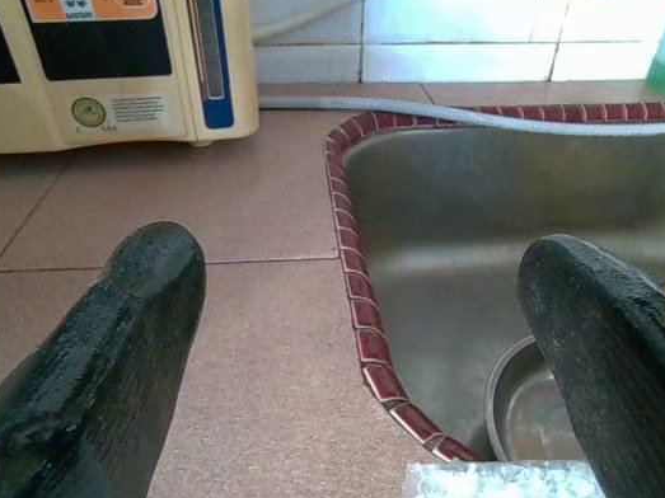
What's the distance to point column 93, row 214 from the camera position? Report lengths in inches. 12.0 in.
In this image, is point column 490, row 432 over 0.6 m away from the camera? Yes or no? No.
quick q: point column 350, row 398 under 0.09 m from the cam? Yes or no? No.
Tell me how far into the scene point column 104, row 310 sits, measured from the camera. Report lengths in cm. 7.0 cm.
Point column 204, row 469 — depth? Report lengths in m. 0.182 m.
